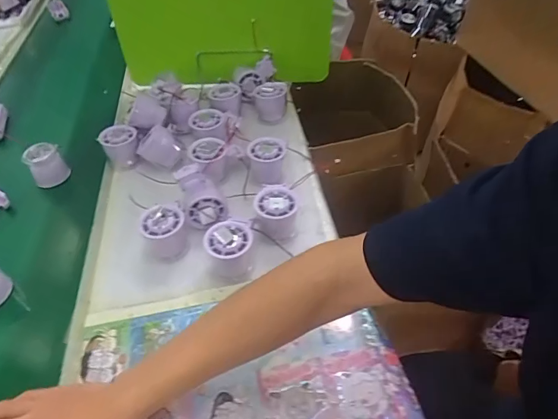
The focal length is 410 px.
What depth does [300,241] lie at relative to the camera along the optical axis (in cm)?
54.7

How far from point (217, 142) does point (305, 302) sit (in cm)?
34.8

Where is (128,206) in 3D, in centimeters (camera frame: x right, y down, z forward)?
(-21.9, -0.5, 58.3)

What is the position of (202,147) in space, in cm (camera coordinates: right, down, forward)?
(-11.5, -9.3, 60.9)

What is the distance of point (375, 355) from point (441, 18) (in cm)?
122.9

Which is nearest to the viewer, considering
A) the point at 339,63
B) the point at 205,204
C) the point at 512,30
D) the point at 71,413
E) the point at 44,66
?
the point at 71,413

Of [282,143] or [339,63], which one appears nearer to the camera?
[282,143]

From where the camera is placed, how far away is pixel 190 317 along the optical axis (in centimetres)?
47.3

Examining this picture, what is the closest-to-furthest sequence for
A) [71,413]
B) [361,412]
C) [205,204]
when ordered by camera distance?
[71,413] < [361,412] < [205,204]

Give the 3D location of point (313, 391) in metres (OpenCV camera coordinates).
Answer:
(0.035, 0.184, 0.417)

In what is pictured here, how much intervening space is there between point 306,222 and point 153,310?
23.0 centimetres

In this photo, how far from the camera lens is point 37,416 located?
36.1cm

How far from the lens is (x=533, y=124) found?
3.198ft

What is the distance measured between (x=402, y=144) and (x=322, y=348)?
61.3cm

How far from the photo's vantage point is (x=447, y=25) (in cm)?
131.3

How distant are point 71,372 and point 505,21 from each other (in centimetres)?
101.7

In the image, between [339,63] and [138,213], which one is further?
[339,63]

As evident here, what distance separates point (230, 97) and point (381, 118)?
69.9 cm

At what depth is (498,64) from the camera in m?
0.962

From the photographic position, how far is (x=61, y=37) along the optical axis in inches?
47.71

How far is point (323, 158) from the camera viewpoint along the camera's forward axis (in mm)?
911

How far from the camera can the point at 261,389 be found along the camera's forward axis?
0.420 meters
